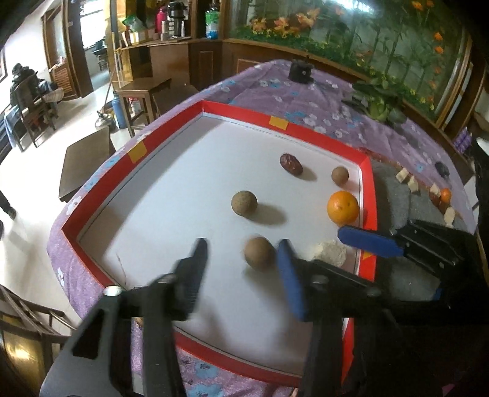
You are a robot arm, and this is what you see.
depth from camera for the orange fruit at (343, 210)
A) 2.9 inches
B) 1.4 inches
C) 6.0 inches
C)
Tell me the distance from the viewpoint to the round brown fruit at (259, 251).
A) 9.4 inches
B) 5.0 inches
B)
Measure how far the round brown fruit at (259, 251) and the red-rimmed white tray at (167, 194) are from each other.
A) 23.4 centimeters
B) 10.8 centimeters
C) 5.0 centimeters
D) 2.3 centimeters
B)
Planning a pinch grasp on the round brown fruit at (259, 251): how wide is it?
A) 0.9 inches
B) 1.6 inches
A)
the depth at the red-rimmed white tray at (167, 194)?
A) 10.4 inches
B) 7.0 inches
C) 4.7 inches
B)
